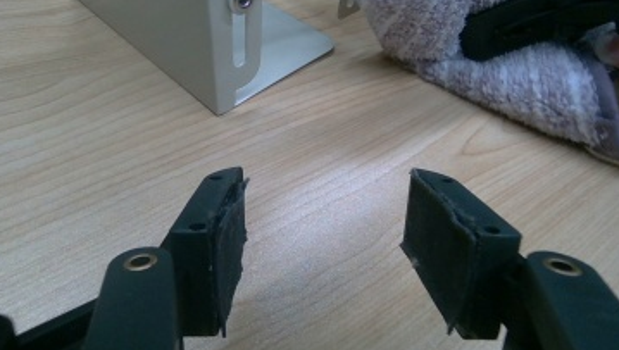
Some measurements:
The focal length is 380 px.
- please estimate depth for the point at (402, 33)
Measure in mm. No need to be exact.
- Estimated at 189 millimetres.
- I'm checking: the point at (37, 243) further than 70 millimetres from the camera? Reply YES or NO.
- YES.
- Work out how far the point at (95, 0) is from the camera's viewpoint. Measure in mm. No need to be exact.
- It's roughly 197 millimetres from the lens.
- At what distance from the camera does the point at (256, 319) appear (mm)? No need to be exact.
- Estimated at 114 millimetres.
